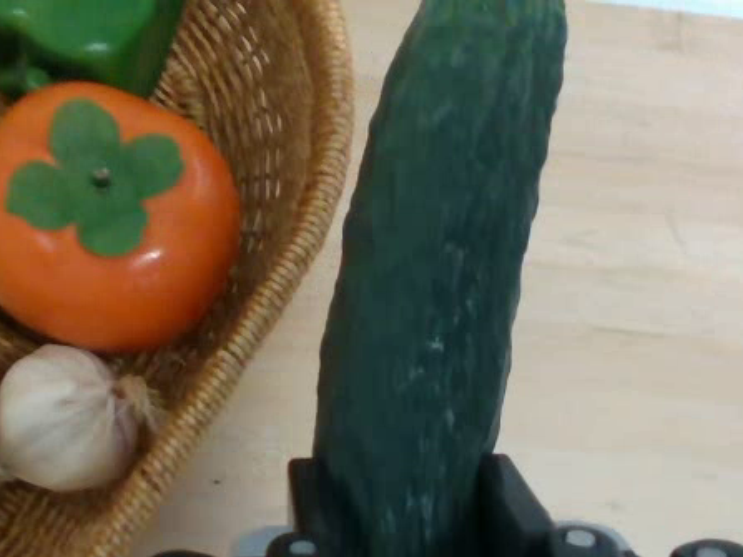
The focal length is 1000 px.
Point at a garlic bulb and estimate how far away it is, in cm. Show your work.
Pixel: (59, 418)
Endpoints: (63, 493), (86, 352)
Apparent size = √((86 - 63)² + (493 - 352)²) = 143 px
Actual size ≈ 4.6 cm
Distance from the camera = focal length × actual size / apparent size = 1000 × 4.6 / 143 = 32.2 cm
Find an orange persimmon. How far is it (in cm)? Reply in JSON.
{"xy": [98, 218], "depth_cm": 30.8}
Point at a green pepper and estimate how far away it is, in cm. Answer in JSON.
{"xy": [75, 34], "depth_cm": 33.1}
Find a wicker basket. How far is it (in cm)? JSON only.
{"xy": [273, 167], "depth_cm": 36.9}
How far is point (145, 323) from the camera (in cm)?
32.0
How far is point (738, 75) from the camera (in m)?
0.41
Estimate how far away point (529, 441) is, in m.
0.37
